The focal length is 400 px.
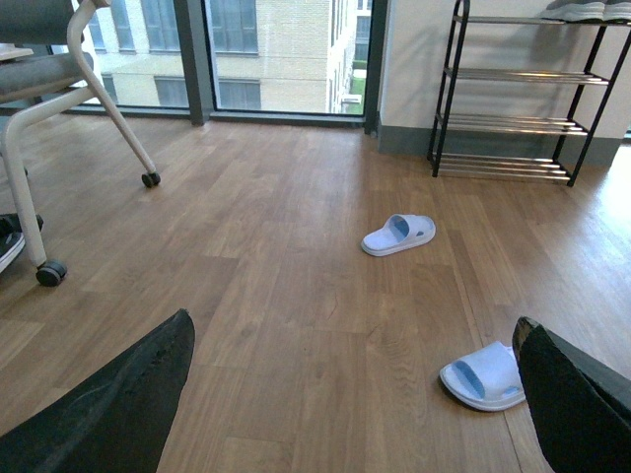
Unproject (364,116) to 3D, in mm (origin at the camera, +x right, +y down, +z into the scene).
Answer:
(231, -588, 1840)

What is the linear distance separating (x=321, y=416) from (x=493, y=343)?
333mm

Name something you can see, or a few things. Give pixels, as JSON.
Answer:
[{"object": "chair", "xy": [49, 89]}]

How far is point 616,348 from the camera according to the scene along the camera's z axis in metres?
0.745

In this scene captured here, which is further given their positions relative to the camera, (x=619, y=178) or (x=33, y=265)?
(x=619, y=178)

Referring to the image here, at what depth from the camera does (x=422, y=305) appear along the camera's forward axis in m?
0.844

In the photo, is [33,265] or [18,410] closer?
[18,410]

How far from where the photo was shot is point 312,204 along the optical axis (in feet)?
4.080

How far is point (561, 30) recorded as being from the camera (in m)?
1.226

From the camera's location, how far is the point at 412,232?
3.285 feet

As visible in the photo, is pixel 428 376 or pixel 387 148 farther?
pixel 387 148

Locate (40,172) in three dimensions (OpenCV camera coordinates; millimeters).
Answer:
(-1041, -263, 1481)

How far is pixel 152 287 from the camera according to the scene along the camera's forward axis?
35.44 inches

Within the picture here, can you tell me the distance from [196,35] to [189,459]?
173.1 centimetres

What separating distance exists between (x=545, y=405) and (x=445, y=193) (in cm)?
128.6

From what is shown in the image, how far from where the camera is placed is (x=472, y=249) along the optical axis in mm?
1022

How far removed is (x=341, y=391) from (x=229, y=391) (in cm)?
19.0

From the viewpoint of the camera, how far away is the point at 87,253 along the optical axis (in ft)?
3.329
